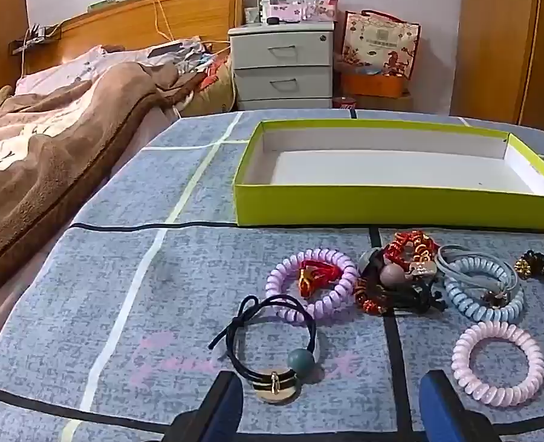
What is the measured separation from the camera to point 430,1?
148.2 centimetres

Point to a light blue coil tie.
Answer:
(483, 289)

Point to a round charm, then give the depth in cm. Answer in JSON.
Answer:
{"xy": [275, 392], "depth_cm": 15.5}

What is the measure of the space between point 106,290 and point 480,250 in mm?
258

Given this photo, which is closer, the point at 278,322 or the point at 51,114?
the point at 278,322

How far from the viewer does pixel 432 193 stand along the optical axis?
0.241m

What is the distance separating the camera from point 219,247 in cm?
25.2

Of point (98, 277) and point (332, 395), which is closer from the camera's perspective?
point (332, 395)

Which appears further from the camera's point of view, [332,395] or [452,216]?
[452,216]

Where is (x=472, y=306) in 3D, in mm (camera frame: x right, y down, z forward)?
(111, 45, 180)

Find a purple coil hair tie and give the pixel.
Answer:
(312, 283)

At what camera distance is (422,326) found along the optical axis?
0.179 m

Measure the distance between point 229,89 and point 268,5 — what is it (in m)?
0.559

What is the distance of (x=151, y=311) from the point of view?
210mm

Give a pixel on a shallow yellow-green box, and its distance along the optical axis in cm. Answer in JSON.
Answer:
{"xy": [402, 213], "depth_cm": 25.3}

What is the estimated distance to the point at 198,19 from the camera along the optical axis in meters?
1.620

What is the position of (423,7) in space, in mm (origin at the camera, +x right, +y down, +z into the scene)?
(678, -1086, 1507)

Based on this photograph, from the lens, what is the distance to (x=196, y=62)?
150.3 centimetres

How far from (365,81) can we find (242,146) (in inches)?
53.19

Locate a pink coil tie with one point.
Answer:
(500, 363)

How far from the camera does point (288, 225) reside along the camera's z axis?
27.0 cm

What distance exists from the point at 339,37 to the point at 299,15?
0.213 m
